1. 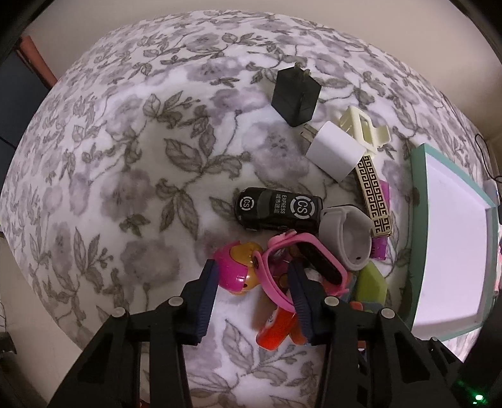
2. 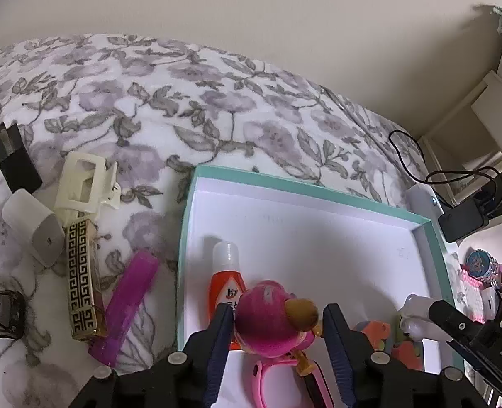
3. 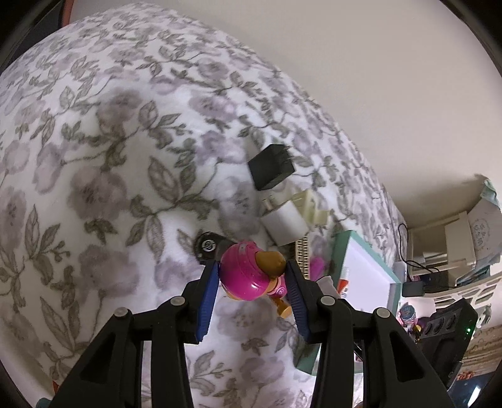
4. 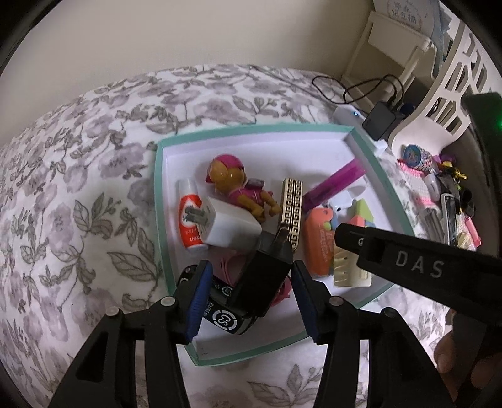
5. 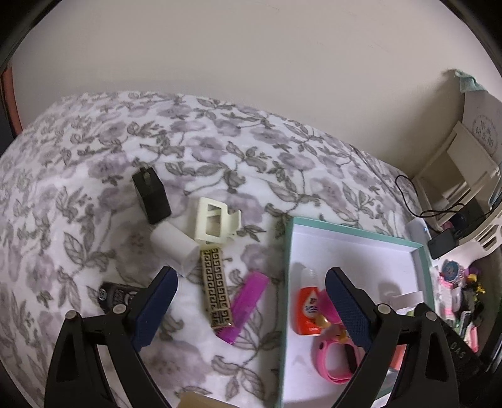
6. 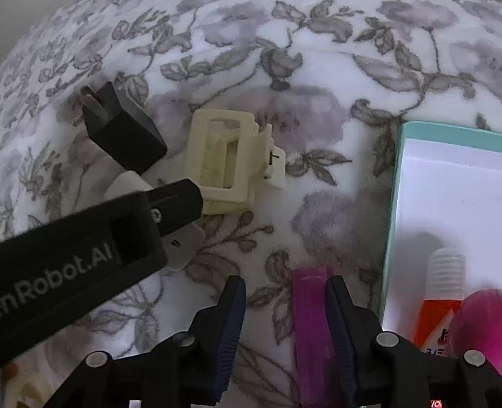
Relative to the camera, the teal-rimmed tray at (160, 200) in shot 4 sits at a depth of 17.1cm.
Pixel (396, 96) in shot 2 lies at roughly 45.4cm from the camera.
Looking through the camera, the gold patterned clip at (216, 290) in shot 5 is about 16.6cm away.
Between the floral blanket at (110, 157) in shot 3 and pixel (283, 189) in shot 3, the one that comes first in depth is the floral blanket at (110, 157) in shot 3.
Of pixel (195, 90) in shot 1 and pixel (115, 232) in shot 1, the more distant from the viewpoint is pixel (195, 90) in shot 1.
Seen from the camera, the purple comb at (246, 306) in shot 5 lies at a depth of 17.6cm.
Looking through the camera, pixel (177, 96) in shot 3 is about 21.4cm away.
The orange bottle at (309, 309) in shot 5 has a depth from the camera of 17.1cm.
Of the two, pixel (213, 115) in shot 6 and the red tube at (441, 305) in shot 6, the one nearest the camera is the red tube at (441, 305) in shot 6.
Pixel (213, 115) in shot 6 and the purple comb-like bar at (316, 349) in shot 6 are 12.8cm apart.
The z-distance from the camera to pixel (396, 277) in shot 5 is 23.8cm.
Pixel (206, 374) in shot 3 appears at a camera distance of 15.1cm.
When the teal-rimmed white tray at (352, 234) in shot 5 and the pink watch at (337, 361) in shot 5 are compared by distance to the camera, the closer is the pink watch.
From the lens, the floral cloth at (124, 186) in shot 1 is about 17.5cm away.
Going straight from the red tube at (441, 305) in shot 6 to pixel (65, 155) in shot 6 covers 29.2cm.
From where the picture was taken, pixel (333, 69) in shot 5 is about 30.7cm away.
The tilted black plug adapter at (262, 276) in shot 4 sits 11.7cm from the camera.
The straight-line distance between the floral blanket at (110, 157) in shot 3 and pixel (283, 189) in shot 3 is 22.7cm.
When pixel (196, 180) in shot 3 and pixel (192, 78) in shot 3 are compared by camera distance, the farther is pixel (192, 78) in shot 3.
